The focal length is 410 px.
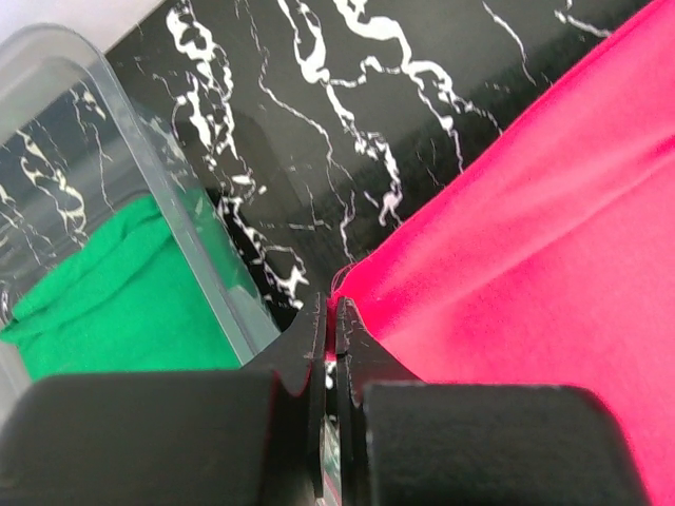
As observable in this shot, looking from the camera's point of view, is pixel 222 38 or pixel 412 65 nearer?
pixel 412 65

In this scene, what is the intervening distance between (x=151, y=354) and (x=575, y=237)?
277mm

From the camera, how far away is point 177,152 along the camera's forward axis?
28.4 cm

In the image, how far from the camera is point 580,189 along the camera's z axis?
21.4 cm

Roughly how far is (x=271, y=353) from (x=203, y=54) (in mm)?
255

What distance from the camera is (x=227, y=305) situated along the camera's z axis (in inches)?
7.44

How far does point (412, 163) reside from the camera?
25.1 cm

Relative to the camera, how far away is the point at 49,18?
0.834ft

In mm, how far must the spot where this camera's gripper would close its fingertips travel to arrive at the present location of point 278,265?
137

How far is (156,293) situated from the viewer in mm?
277

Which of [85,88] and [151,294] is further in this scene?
[85,88]

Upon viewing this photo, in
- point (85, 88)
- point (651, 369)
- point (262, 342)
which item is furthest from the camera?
point (85, 88)

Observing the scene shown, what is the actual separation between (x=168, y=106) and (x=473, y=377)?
0.27 meters

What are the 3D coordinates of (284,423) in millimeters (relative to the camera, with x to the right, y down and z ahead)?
(-6, 18, 43)

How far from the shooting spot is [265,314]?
19.3 centimetres

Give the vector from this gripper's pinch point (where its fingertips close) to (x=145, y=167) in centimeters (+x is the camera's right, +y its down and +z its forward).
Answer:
(-9.2, -6.3, 4.9)

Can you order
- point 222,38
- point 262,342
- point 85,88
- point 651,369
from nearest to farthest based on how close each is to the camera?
point 262,342
point 651,369
point 222,38
point 85,88

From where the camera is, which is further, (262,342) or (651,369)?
(651,369)

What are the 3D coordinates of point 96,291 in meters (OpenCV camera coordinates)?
(-0.171, 0.024, 0.287)

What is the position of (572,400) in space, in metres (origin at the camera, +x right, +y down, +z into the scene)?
(0.019, 0.012, 0.033)

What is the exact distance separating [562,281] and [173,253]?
23.7 centimetres

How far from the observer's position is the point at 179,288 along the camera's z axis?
0.895 ft

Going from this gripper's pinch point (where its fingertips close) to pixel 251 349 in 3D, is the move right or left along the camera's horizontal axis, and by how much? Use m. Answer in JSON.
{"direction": "left", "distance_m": 0.038}

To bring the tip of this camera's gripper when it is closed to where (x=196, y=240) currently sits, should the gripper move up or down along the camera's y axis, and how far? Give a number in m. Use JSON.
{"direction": "up", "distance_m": 0.027}

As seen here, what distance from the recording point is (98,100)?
298mm

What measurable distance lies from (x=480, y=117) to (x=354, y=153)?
0.253ft

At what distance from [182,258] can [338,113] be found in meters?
0.14
